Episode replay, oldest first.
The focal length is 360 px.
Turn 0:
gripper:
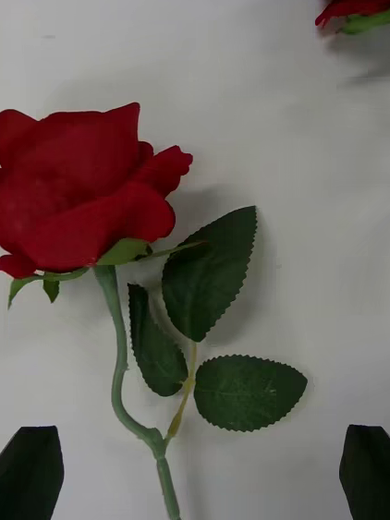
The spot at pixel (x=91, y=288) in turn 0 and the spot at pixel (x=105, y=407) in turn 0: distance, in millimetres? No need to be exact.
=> 62 millimeters
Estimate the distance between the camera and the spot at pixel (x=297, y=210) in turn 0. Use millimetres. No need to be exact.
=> 183 millimeters
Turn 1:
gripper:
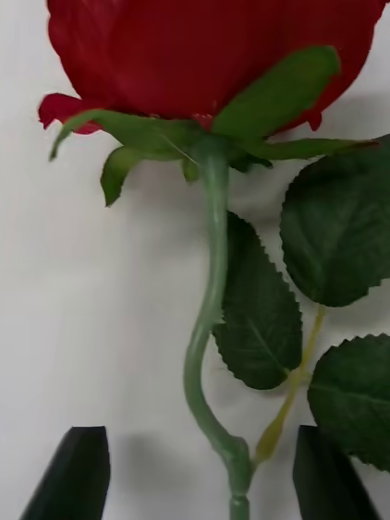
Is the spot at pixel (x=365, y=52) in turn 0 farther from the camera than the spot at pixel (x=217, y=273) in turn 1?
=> Yes
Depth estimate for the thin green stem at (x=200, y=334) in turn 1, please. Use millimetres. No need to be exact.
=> 113 millimeters
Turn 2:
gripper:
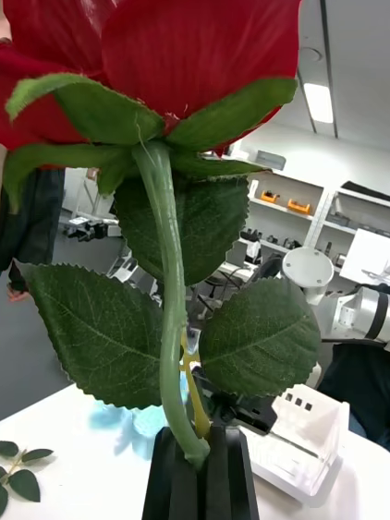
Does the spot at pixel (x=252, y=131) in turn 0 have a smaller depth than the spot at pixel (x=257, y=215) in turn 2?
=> Yes
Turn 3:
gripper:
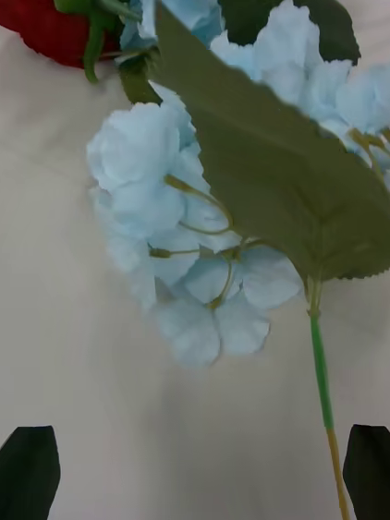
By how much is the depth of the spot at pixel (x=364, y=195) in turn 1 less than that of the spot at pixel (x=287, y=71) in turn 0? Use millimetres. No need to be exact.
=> 87 millimeters
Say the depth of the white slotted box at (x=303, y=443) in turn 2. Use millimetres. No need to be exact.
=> 833 millimeters
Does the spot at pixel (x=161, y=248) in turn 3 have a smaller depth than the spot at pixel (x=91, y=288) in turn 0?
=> Yes
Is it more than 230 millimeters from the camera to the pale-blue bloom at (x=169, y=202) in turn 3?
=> No
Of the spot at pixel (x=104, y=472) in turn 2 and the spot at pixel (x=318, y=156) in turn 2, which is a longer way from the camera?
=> The spot at pixel (x=318, y=156) in turn 2
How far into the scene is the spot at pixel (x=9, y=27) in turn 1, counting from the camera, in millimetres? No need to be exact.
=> 147 millimeters
